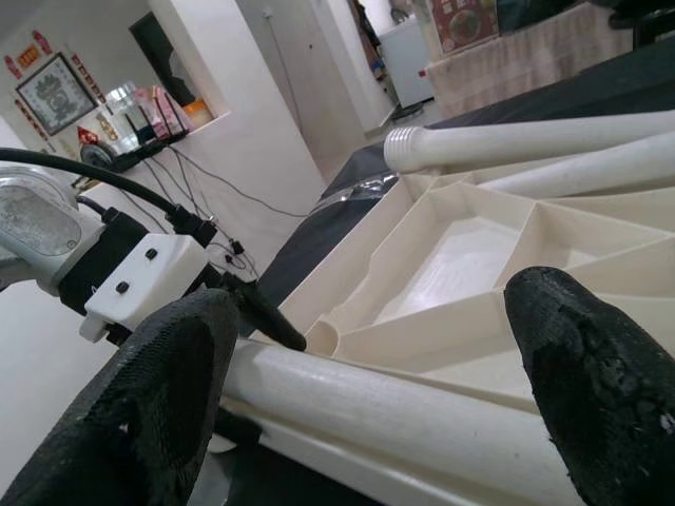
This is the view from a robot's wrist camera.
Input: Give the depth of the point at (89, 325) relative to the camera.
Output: 20.8 cm
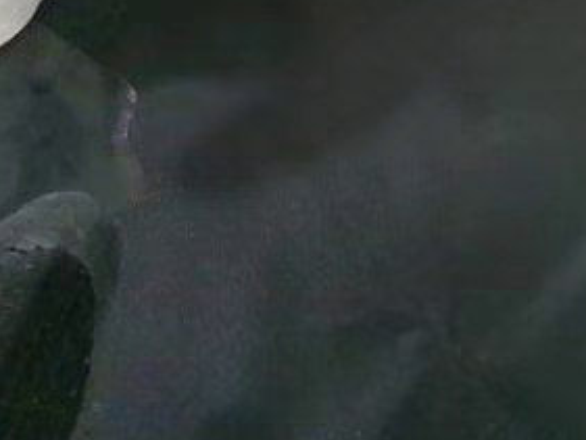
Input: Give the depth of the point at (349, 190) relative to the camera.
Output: 21.4 cm
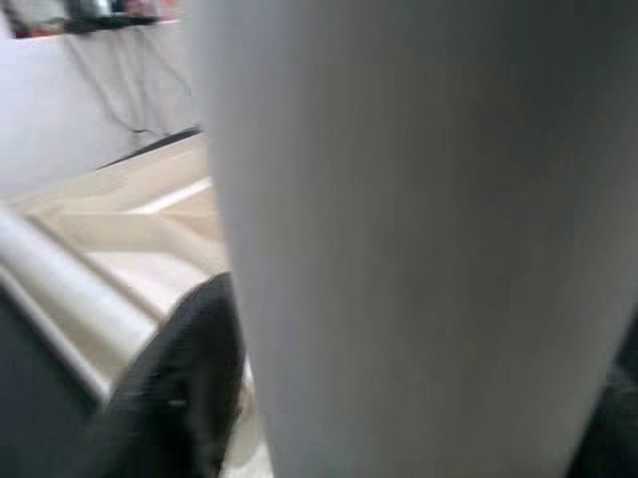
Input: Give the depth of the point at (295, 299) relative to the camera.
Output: 5.5 cm
